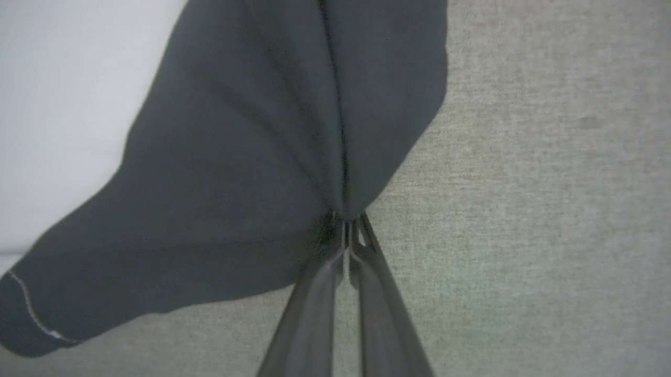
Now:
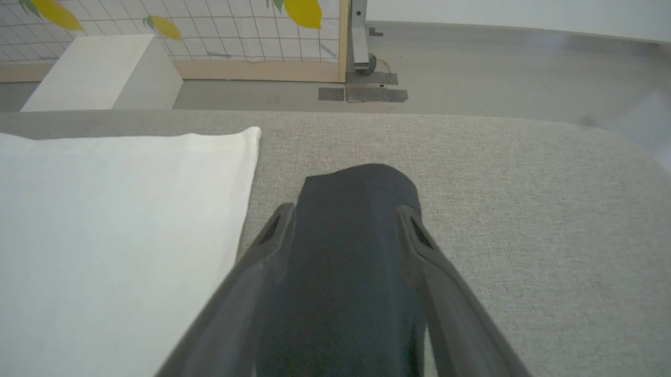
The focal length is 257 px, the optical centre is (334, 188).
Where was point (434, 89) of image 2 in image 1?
out of view
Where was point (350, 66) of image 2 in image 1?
out of view
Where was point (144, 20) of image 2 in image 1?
out of view
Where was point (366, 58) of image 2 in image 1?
out of view
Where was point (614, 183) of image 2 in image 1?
out of view
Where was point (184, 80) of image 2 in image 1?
out of view
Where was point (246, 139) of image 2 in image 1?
out of view
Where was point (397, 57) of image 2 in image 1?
out of view
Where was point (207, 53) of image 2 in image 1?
out of view
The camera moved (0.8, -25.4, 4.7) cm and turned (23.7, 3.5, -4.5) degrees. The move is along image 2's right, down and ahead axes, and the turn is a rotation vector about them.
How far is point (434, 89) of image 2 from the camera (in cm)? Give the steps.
In image 1: out of view, so can't triangulate
Estimated depth ≈ 74.7 cm
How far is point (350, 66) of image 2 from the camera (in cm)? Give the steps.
In image 1: out of view, so can't triangulate
Estimated depth ≈ 74.8 cm
